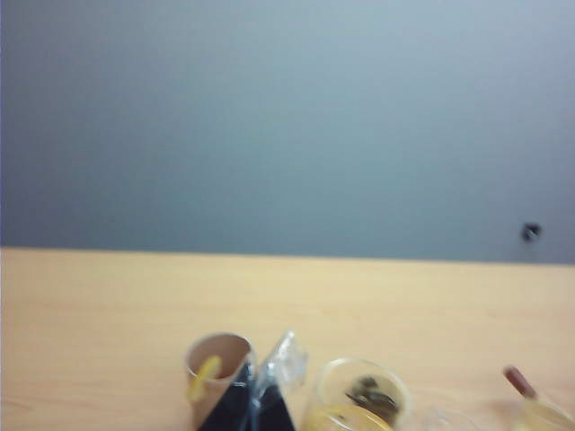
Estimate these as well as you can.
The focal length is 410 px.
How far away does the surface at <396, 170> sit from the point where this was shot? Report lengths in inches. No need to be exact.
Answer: 69 inches
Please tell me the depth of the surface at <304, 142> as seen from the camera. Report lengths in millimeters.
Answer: 1590 millimeters
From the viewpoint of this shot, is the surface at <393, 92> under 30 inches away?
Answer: no
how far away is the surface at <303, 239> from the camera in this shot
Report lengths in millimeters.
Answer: 1810 millimeters
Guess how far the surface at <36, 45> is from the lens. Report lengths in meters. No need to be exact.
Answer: 1.34 meters
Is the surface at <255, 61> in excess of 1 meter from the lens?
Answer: yes
